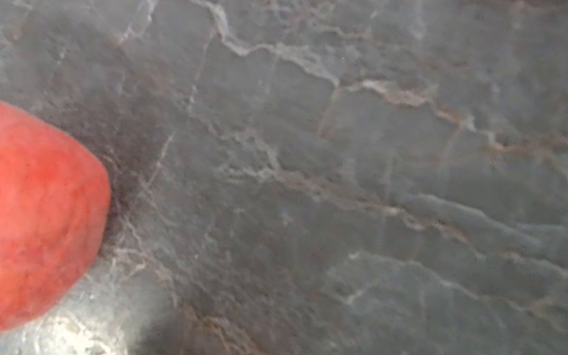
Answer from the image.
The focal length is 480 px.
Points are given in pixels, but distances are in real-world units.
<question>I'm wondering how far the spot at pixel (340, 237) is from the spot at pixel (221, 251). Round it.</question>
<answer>1 in</answer>
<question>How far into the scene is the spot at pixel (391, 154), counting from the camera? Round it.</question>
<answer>4 in</answer>
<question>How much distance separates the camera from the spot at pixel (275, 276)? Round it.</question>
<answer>4 in</answer>
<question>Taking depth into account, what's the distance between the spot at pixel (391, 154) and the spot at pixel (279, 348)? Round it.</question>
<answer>2 in</answer>
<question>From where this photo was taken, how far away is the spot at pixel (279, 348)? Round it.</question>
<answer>4 in</answer>
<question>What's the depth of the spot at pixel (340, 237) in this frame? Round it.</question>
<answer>4 in</answer>
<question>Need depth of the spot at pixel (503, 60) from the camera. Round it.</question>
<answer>4 in</answer>
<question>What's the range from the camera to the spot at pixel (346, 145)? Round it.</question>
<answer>4 in</answer>
